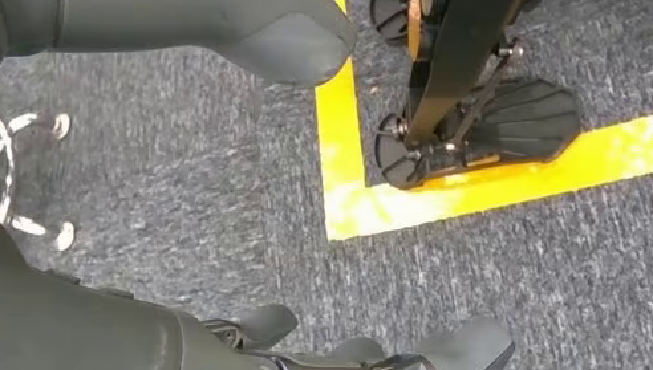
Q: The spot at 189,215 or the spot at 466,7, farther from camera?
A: the spot at 189,215
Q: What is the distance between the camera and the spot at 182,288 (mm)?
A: about 906 mm
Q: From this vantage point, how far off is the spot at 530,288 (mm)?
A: about 646 mm
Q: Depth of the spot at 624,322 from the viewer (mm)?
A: about 589 mm
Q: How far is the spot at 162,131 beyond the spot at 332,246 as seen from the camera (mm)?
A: about 220 mm
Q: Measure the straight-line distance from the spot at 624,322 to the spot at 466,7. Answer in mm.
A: about 395 mm
